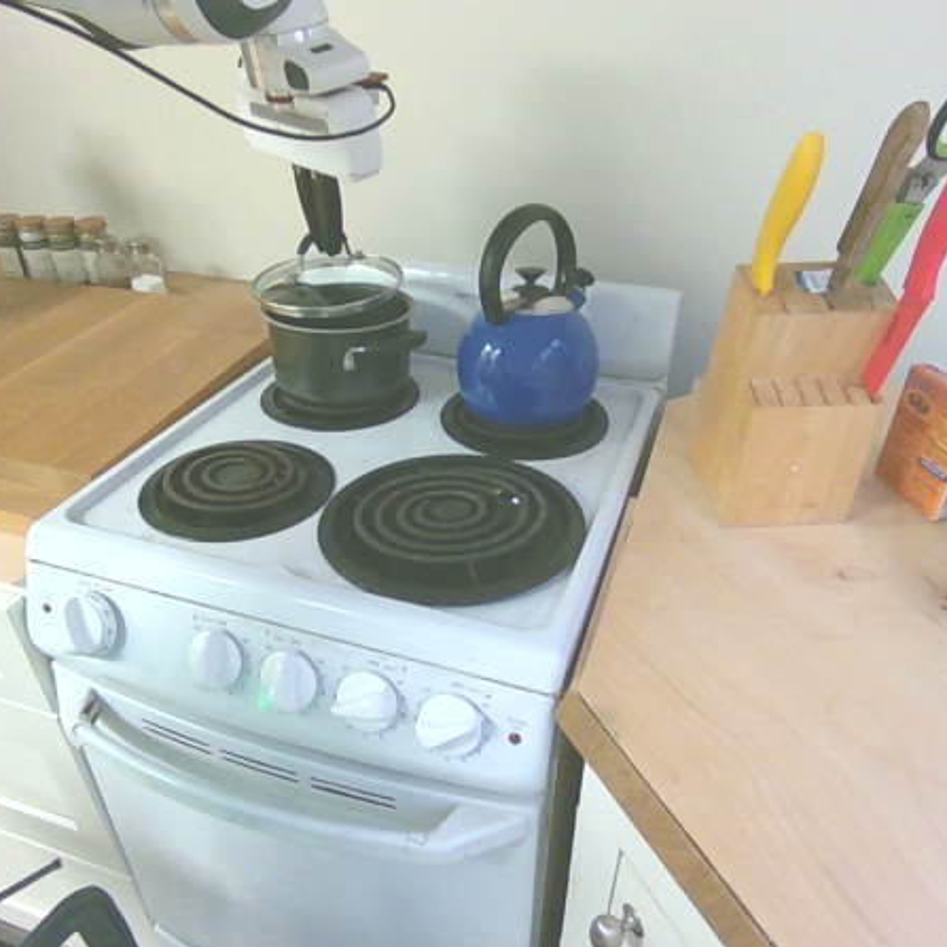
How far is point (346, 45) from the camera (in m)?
0.742
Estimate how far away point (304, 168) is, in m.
0.835
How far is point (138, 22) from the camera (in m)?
0.673
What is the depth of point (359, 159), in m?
0.755
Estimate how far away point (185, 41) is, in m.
0.685
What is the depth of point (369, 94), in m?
0.745
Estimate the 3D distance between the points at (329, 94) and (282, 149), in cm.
11.9
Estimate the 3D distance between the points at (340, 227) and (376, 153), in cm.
12.4
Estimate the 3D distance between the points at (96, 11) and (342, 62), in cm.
20.0
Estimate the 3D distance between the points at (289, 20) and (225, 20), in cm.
9.1
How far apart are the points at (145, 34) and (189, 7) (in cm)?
7.1
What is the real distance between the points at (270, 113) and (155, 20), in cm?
16.9
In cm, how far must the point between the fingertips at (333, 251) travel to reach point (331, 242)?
1.8
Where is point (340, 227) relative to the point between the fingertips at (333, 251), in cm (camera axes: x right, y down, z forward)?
1.0, -1.8, -2.1
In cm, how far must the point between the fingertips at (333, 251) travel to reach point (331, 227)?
3.2
